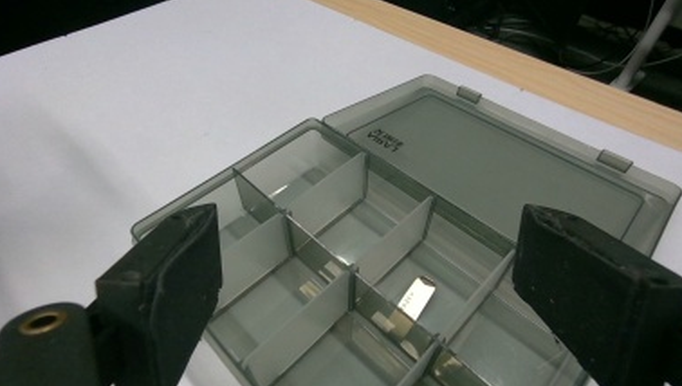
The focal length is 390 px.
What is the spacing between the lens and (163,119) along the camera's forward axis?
32.2 cm

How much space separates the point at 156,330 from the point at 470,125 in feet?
0.949

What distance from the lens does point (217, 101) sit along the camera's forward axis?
0.338m

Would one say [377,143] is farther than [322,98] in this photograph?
No

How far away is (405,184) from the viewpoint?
0.229 metres

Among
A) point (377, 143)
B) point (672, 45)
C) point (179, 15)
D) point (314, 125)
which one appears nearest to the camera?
point (314, 125)

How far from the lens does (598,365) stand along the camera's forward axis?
70 mm

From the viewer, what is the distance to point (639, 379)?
64 mm

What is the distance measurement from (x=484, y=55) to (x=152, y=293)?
439 mm

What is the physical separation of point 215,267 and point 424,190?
15.3 cm

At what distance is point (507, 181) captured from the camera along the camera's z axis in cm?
26.9

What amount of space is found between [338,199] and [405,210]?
0.047 m

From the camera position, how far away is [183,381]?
186 mm

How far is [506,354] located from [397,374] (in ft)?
0.182

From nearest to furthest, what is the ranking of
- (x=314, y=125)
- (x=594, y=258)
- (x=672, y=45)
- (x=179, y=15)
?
(x=594, y=258) → (x=314, y=125) → (x=179, y=15) → (x=672, y=45)

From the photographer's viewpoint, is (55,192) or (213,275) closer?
(213,275)

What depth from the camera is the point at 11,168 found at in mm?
284

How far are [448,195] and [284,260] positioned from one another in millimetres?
115

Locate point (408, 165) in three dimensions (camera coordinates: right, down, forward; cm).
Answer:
(4.7, -1.9, 27.5)

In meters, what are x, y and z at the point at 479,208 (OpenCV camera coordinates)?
(0.088, 0.010, 0.253)

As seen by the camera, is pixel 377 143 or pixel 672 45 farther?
pixel 672 45

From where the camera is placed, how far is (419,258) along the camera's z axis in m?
0.232

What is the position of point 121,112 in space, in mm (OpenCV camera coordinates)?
(-186, -68, 328)
